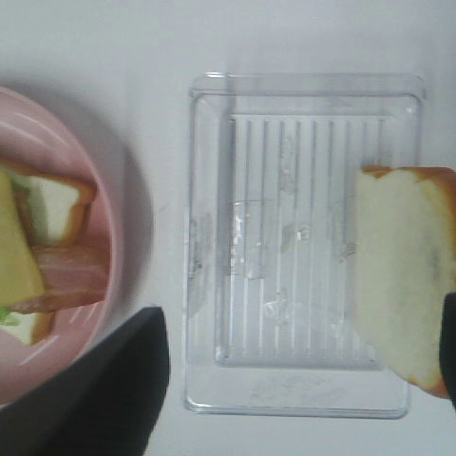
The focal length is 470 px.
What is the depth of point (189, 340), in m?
0.33
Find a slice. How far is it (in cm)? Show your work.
Position in the image: (418, 276)
Edges: (429, 392), (432, 167)
Size in pixels = √((432 - 429)² + (392 - 167)²) = 225 px
Physical size ≈ 9.9 cm
Distance from the camera = focal length · physical size / size in pixels = 470 · 9.9 / 225 = 20.7 cm
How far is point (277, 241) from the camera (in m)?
0.32
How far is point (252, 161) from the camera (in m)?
0.32
